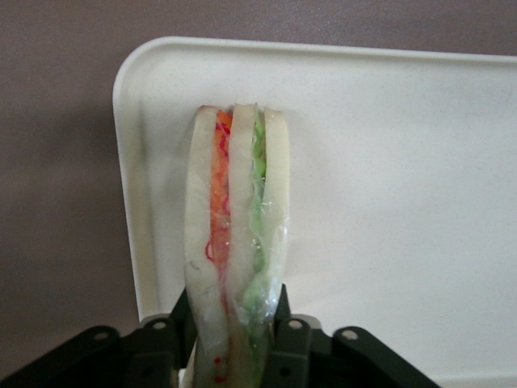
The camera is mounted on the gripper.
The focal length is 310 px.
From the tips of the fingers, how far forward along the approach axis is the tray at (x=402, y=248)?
6.1 cm
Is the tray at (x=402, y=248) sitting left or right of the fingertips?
right
